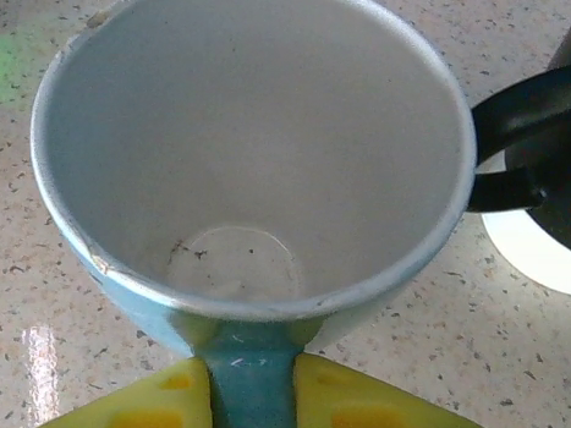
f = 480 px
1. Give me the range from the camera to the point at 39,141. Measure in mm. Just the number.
76
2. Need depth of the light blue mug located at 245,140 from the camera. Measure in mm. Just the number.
131
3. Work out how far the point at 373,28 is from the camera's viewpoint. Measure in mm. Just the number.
101
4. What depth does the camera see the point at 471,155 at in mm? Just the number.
88
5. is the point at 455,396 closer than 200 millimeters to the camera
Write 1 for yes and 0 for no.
1
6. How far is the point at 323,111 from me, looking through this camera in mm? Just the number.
120
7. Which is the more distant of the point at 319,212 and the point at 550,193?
point at 550,193
